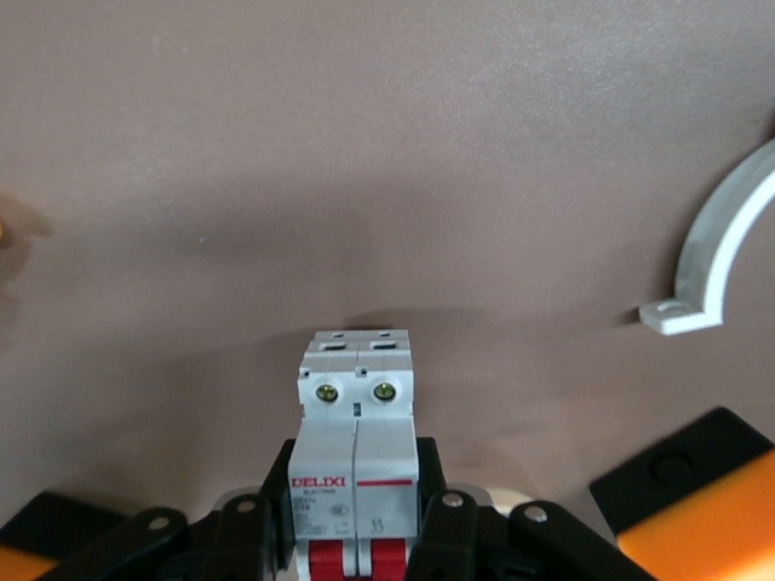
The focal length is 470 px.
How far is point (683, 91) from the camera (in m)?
0.170
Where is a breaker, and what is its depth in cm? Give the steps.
Position in the image: (354, 469)
Endpoints: (292, 455), (417, 455)
Span in pixels = 417 - 292 = 125 px
True span ≈ 3.6 cm
Distance = focal length · true span / span in pixels = 470 · 3.6 / 125 = 13.5 cm
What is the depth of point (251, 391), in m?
0.211
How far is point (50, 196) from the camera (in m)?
0.188
